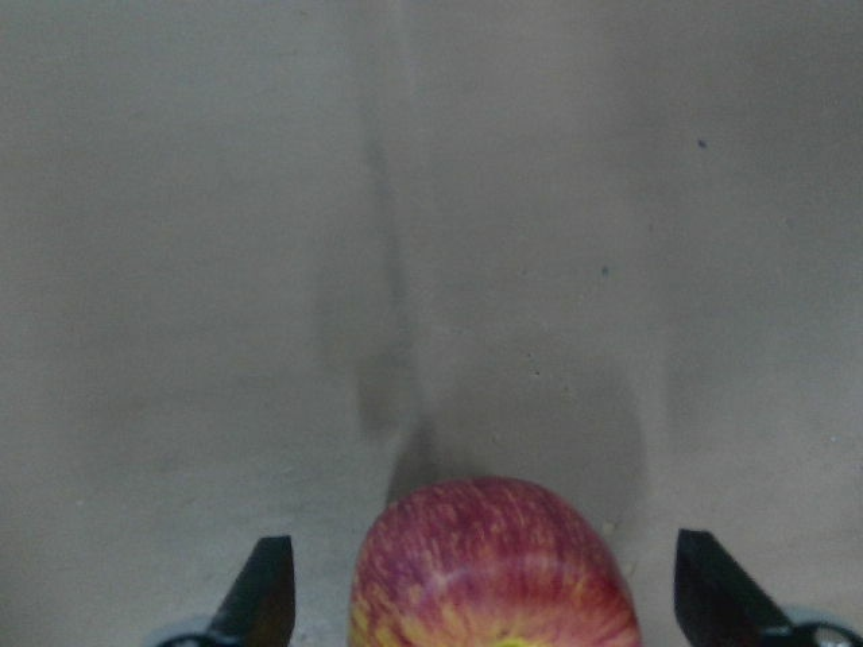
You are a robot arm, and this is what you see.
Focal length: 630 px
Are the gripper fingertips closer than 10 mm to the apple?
no

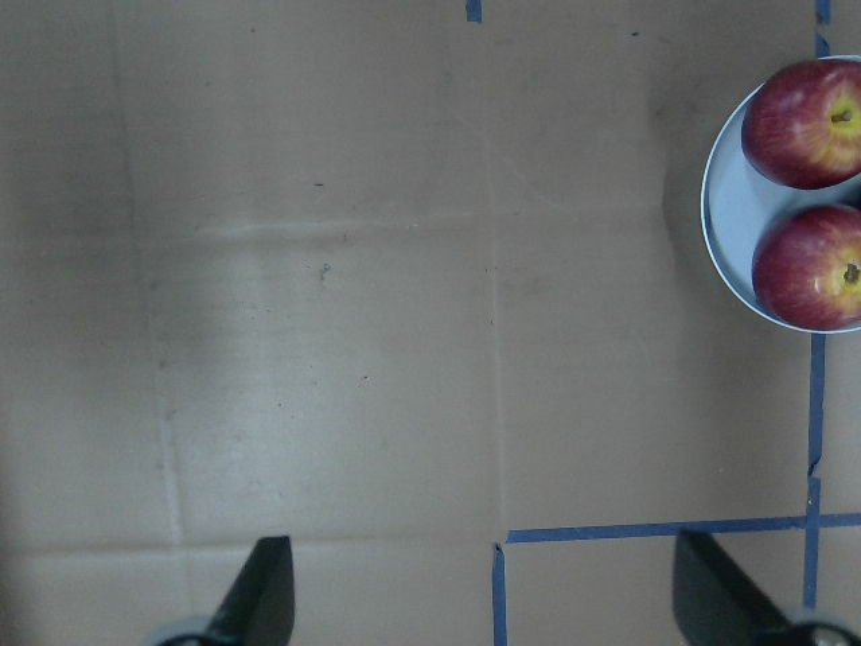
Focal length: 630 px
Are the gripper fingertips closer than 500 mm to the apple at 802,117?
yes

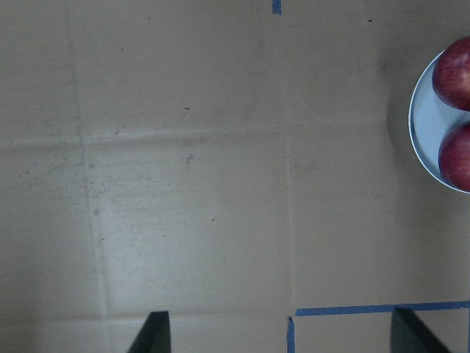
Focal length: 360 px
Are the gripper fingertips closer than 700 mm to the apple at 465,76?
yes

